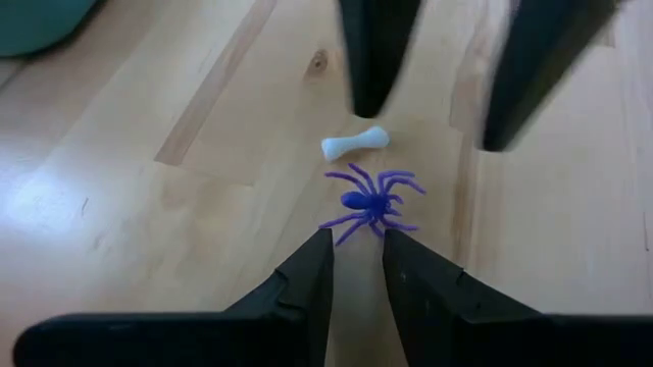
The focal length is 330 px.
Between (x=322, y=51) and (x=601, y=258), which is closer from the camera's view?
(x=601, y=258)

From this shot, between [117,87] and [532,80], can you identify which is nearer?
[532,80]

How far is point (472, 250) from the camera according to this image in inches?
4.14

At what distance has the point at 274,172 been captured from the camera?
121 millimetres

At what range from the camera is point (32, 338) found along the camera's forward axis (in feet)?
0.116

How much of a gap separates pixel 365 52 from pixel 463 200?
0.200 ft

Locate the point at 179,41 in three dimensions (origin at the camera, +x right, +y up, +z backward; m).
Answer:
(-0.071, 0.069, -0.156)

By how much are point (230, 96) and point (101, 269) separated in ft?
0.262

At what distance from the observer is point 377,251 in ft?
0.350

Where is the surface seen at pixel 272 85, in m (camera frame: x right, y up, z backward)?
(-0.024, 0.043, -0.140)

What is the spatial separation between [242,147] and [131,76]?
0.068 m

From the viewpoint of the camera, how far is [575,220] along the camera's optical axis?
10.8 cm

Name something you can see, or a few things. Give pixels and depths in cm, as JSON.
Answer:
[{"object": "table", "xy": [153, 245], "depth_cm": 11.1}, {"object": "purple spider", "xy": [369, 202], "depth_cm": 11.2}, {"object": "white bone", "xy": [354, 144], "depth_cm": 12.3}]

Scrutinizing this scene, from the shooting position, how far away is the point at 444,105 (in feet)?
0.430

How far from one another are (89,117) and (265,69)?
7.7 cm

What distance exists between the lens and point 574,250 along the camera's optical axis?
0.104 m

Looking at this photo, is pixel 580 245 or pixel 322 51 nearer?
pixel 580 245

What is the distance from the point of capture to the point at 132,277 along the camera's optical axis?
4.20 inches
